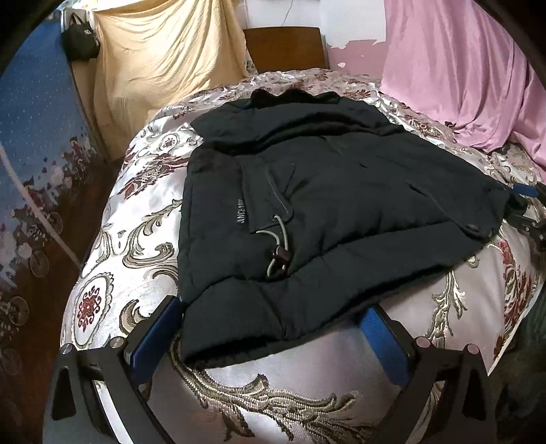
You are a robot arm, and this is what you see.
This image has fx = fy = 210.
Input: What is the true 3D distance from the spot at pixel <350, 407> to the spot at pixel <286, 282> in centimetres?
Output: 7.2
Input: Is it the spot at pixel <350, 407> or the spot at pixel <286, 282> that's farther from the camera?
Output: spot at pixel <286, 282>
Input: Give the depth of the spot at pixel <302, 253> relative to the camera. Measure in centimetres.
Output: 12.0
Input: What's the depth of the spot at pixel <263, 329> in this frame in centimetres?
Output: 8.9
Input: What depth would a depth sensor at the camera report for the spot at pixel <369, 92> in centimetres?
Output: 72.2
